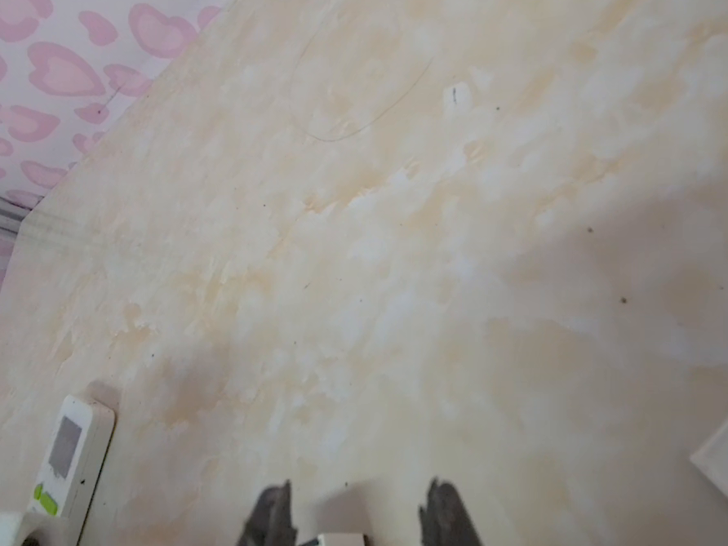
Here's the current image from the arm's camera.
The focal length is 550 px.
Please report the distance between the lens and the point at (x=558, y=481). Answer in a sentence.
From the viewpoint of this photo, the point at (x=558, y=481) is 15.1 centimetres away.

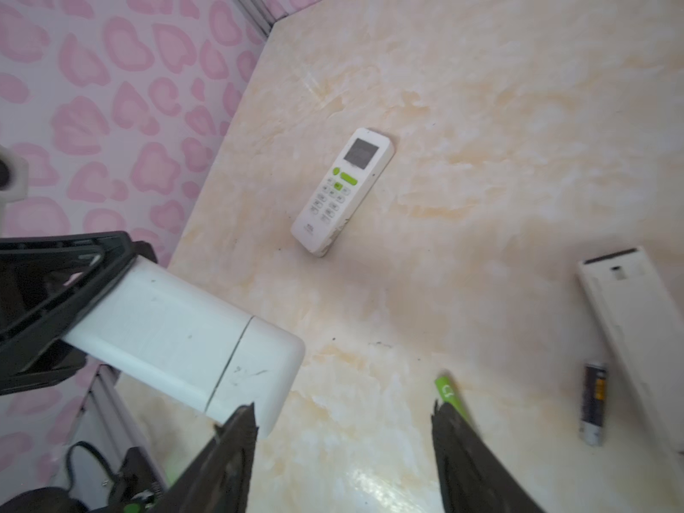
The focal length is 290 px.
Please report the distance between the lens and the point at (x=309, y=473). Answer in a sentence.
From the viewpoint of this photo, the point at (x=309, y=473) is 24.8 centimetres away.

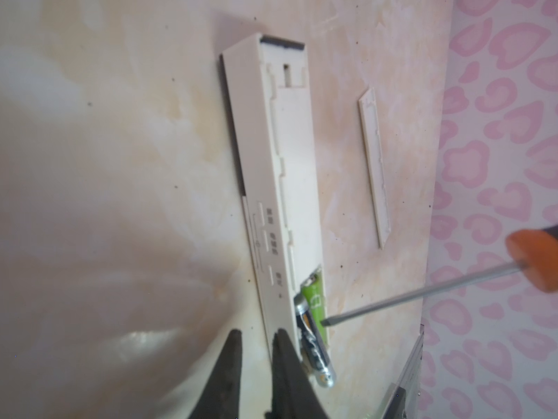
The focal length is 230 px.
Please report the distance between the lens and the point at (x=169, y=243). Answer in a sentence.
From the viewpoint of this photo, the point at (x=169, y=243) is 7.9 centimetres away.

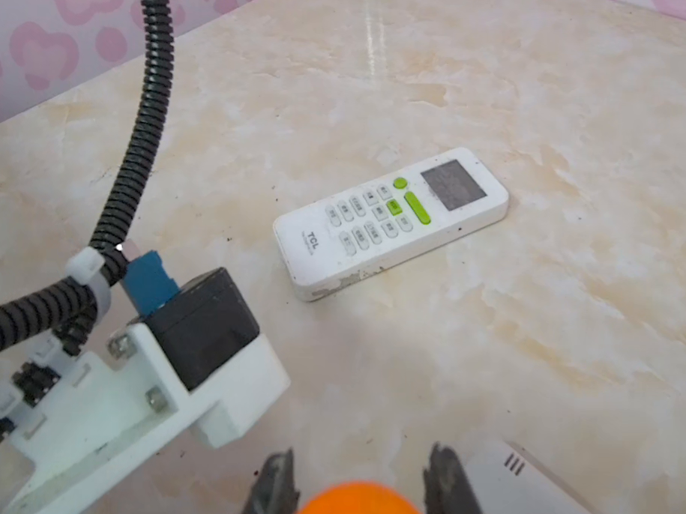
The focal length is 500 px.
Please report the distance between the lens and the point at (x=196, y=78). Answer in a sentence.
From the viewpoint of this photo, the point at (x=196, y=78) is 45.0 centimetres away.

